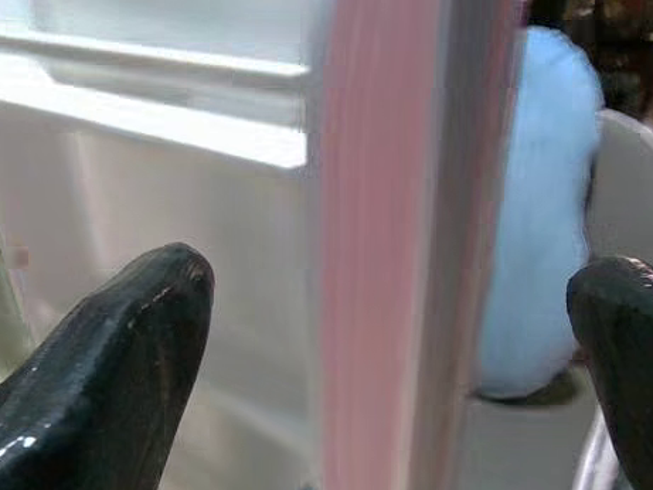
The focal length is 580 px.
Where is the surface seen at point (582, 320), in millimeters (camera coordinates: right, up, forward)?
(44, -13, 96)

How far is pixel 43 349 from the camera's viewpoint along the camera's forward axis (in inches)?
2.72

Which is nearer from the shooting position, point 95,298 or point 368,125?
point 95,298

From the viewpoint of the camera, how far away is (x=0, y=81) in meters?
0.434

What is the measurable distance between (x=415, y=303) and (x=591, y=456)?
492 mm

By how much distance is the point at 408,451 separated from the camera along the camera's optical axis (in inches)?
15.41

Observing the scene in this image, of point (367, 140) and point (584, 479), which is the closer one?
point (367, 140)

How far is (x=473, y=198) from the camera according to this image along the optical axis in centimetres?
30.7

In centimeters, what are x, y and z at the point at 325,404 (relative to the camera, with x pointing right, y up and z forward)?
(-0.1, -9.2, 33.2)

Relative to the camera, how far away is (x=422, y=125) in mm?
280

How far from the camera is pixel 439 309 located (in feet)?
1.118

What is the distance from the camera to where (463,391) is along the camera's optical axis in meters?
0.384

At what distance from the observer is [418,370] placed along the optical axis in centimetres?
35.9

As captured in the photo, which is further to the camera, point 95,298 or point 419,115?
point 419,115

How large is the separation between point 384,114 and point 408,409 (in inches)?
7.93

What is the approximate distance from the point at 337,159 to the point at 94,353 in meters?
0.206

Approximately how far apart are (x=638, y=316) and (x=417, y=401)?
1.005ft

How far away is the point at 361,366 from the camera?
1.094 ft

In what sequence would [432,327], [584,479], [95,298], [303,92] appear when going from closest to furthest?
[95,298]
[303,92]
[432,327]
[584,479]

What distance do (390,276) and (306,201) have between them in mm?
73

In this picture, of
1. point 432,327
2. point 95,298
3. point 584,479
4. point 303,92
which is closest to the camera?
point 95,298

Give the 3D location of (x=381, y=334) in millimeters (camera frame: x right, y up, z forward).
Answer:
(32, -52, 331)
